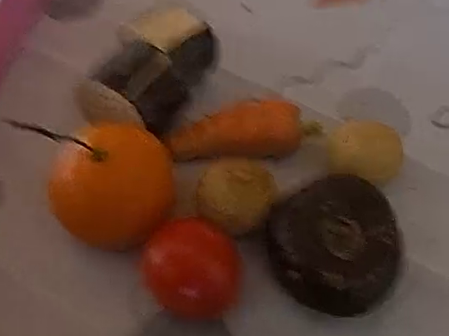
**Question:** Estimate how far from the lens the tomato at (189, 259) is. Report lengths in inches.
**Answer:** 5.8

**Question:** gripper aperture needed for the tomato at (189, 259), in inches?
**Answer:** 1.2

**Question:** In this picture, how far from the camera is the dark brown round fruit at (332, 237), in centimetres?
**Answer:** 15.1

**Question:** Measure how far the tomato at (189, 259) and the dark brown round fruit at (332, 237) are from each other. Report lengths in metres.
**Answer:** 0.043

